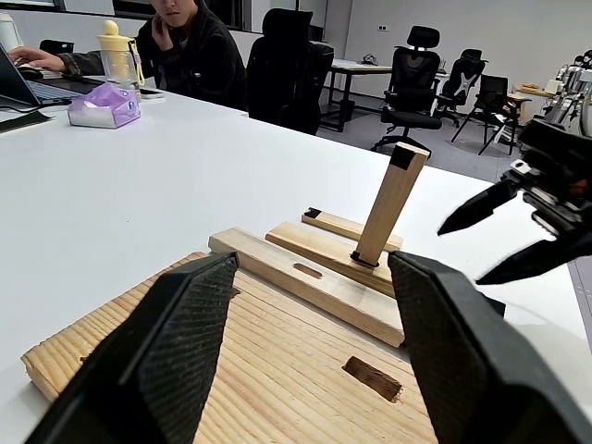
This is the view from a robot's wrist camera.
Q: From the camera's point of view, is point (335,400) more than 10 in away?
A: No.
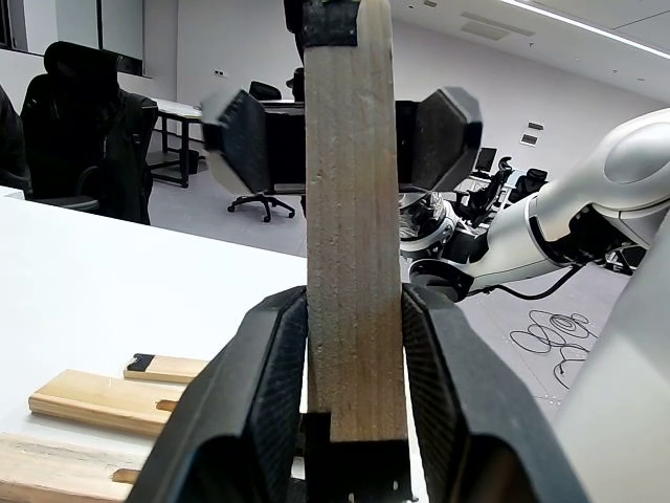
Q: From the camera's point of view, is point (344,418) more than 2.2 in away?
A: Yes.
